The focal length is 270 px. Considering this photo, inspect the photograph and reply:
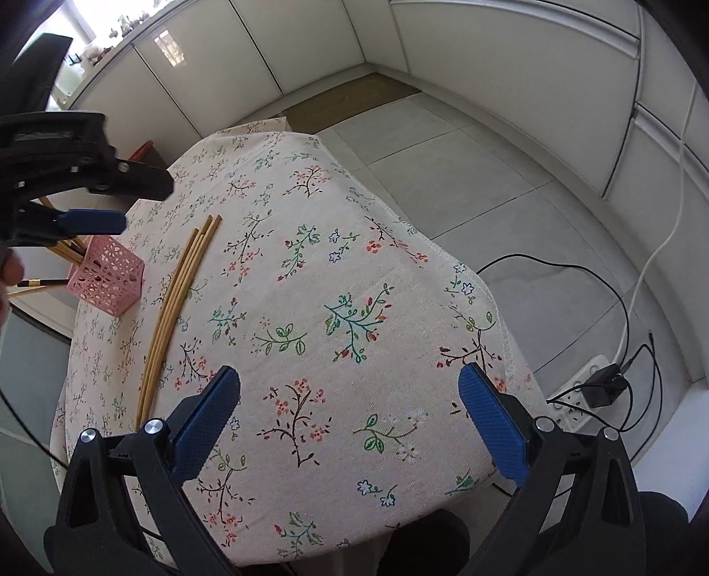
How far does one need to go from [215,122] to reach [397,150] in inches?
32.93

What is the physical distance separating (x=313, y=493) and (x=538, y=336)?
1.271ft

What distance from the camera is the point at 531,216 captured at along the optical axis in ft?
1.434

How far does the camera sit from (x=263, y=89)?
87.1 centimetres

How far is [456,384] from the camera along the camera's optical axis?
0.134 metres

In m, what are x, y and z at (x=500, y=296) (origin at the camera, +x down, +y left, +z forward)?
(0.006, -0.244, 0.399)

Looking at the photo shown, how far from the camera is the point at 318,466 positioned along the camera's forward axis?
136mm

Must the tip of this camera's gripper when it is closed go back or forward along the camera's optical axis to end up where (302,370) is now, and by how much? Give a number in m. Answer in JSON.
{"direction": "forward", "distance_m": 0.038}

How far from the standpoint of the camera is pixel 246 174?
1.011 ft

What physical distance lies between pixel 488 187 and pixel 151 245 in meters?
0.639

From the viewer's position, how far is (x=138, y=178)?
0.094 meters

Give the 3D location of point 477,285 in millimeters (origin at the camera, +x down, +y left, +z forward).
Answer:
(-5, -90, 178)

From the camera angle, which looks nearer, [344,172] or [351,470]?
[351,470]

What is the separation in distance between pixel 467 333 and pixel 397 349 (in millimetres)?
43

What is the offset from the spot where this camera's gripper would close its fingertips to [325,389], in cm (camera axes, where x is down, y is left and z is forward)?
(2.1, 1.6, 2.8)

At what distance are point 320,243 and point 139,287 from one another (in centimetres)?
26.9

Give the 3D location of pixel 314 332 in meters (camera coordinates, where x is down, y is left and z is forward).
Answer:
(0.026, 0.023, 0.177)

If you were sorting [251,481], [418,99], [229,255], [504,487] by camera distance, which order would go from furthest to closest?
[418,99]
[504,487]
[229,255]
[251,481]

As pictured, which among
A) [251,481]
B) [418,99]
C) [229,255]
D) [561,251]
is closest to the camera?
[251,481]

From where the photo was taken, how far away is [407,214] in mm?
530

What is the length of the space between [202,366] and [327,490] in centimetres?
13.8

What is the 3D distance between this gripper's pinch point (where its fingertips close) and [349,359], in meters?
0.032

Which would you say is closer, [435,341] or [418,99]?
[435,341]

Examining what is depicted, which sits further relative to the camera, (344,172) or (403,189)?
(403,189)

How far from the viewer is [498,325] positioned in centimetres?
15.1

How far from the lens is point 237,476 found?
144mm

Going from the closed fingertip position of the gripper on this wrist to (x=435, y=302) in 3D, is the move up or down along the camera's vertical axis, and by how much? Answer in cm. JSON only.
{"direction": "up", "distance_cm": 3.1}
